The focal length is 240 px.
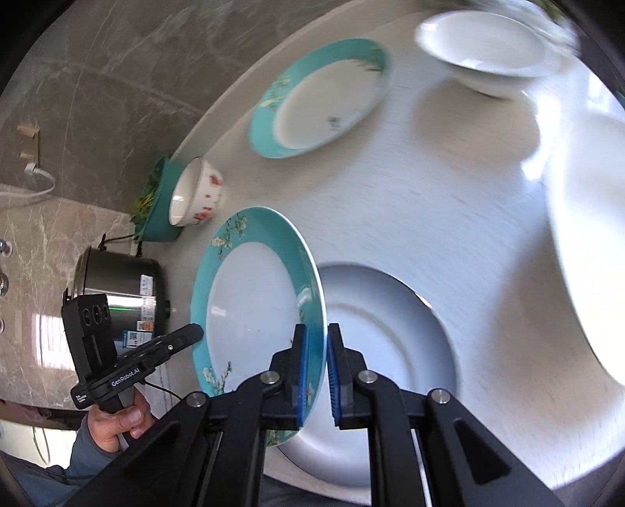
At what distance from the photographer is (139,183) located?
0.468 metres

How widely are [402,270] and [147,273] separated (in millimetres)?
472

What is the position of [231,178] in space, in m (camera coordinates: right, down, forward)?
(-0.128, -0.142, 0.340)

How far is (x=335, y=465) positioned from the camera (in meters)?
0.171

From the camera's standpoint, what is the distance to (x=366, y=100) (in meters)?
0.210

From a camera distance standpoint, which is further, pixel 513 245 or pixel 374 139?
pixel 374 139

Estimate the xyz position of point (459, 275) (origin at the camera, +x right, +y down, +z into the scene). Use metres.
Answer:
(0.100, 0.005, 0.141)

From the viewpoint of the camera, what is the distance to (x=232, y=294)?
202 millimetres

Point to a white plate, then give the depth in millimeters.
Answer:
[383,351], 166 millimeters

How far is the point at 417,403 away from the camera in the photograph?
6.6 centimetres

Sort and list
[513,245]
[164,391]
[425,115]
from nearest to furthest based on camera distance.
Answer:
[513,245], [425,115], [164,391]

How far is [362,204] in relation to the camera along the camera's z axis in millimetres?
196

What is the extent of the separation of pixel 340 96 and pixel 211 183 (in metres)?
0.212

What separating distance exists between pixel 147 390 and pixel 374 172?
0.661m

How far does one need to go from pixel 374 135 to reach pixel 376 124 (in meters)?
0.014

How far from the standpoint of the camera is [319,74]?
0.861ft

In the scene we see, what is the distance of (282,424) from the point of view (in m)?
0.063

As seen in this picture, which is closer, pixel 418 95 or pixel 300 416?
pixel 300 416
